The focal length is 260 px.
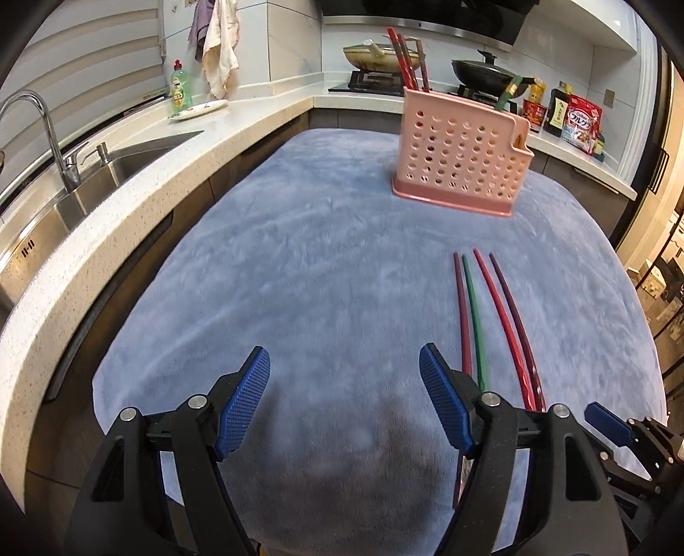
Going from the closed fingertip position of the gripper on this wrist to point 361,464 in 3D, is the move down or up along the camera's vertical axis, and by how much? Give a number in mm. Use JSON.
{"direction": "down", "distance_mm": 82}

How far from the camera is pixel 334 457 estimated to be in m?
0.137

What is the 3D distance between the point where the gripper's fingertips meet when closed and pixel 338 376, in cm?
5.7

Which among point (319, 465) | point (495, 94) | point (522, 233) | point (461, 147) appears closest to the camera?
point (319, 465)

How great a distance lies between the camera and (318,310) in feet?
0.696

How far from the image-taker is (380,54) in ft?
2.114

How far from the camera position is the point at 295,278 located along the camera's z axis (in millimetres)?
234

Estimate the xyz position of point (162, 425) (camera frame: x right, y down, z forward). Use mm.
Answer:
(-61, 50, 63)

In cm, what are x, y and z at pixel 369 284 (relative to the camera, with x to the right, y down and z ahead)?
(2.3, 0.6, 23.2)

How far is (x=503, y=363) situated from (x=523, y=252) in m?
0.168

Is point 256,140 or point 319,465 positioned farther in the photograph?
point 256,140

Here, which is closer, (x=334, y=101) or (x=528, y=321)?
(x=528, y=321)

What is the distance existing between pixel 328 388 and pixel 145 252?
0.267 m

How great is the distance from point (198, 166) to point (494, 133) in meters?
0.401

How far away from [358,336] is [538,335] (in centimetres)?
17.5

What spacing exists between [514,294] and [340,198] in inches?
9.35

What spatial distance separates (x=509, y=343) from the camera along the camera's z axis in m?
0.191

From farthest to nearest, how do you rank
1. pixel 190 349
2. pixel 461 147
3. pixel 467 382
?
pixel 461 147
pixel 190 349
pixel 467 382

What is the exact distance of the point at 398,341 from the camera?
19.5 centimetres

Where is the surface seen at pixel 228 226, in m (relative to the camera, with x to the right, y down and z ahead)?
(-0.136, -0.061, 0.286)

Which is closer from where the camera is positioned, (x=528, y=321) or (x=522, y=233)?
(x=528, y=321)

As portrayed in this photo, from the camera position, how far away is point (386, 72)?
0.754 m

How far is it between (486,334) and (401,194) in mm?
215

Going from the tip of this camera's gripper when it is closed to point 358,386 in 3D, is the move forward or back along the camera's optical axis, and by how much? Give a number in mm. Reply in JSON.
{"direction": "forward", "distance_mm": 40}

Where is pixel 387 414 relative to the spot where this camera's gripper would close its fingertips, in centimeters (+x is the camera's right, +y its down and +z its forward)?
(3.0, 5.7, 2.6)

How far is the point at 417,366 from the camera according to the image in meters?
0.181

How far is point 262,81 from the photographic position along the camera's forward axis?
0.644 meters
